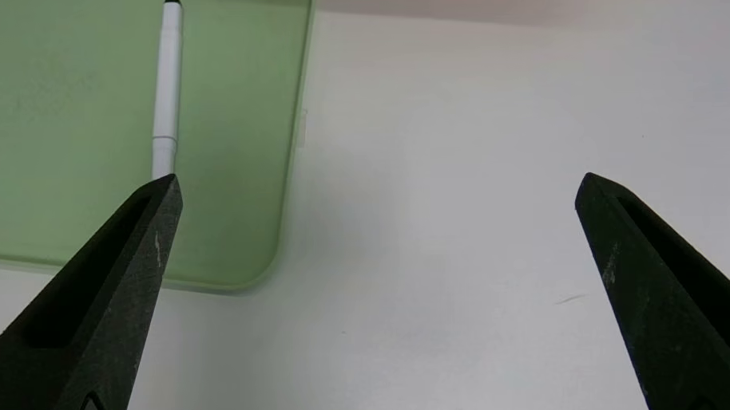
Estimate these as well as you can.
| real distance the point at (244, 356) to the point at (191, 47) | 23.8 cm |
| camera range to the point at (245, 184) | 36.9 cm |
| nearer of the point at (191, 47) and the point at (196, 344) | the point at (196, 344) |
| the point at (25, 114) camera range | 37.9 cm |
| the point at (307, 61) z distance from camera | 39.6 cm |
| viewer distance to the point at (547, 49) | 40.4 cm |
